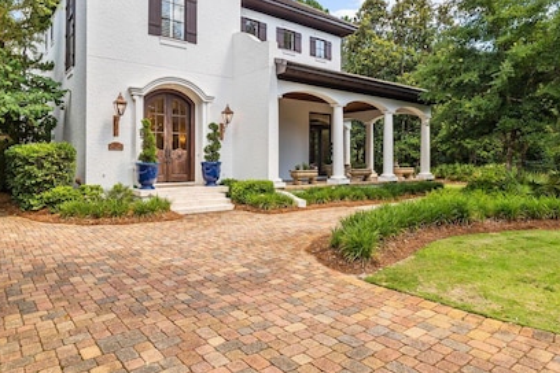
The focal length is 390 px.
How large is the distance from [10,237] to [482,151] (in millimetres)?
21116

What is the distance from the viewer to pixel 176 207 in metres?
9.33

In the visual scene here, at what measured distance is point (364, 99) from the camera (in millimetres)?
13581

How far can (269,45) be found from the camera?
35.3 feet

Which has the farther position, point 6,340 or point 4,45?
point 4,45

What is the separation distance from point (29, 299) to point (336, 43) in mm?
16090

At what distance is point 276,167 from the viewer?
37.2 ft

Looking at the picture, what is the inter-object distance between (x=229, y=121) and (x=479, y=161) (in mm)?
17003

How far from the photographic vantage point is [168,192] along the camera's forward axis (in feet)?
32.7

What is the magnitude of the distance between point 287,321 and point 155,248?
3.08m

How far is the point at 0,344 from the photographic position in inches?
117

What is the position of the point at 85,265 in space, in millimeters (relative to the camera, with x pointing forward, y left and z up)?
(4987, 2471, -988)

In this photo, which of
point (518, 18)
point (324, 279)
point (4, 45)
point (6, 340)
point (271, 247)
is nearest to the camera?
point (6, 340)

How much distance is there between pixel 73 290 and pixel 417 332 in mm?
3357

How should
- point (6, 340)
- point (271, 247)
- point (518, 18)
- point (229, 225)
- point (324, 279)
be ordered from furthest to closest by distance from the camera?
point (518, 18), point (229, 225), point (271, 247), point (324, 279), point (6, 340)

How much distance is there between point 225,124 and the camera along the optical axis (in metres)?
11.8

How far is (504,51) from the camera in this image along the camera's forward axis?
10.1 m

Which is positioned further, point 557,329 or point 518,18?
point 518,18

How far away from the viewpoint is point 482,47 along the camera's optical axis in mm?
10658

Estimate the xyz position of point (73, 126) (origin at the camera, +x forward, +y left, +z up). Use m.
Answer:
(10.76, 5.82, 1.69)

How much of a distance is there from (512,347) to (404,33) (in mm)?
27558

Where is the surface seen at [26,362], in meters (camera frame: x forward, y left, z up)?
(2.74, 1.75, -1.21)

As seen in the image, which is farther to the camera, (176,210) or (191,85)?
(191,85)
